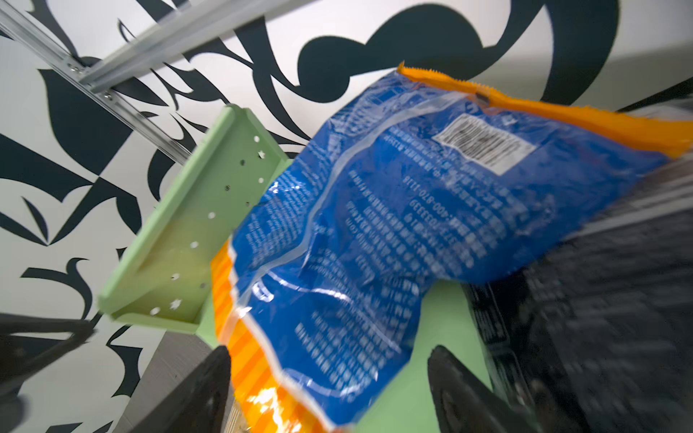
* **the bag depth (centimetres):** 11
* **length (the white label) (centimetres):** 4
